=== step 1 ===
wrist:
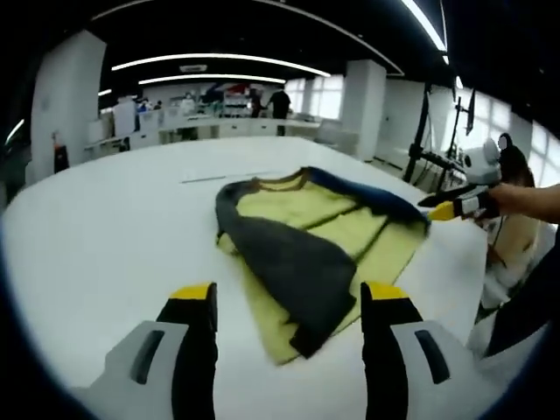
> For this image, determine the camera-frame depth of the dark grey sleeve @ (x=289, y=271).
18.0cm
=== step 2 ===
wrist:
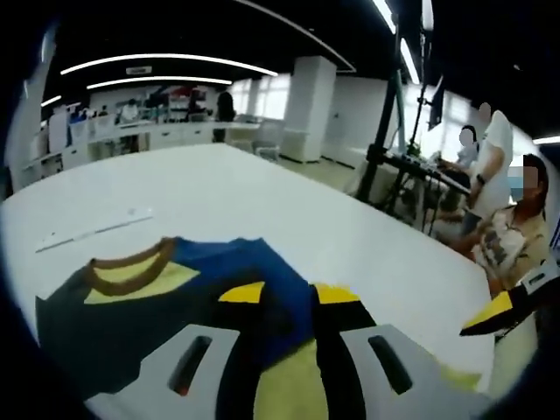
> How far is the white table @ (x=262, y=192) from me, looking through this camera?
41.2cm
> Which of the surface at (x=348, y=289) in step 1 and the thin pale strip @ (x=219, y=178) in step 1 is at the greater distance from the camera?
the thin pale strip @ (x=219, y=178) in step 1
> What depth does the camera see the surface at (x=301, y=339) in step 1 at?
13.1cm
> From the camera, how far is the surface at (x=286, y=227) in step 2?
30.5cm
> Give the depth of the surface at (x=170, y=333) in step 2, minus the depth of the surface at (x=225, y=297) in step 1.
-6.3cm
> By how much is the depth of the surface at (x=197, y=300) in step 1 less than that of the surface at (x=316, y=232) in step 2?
22.5cm
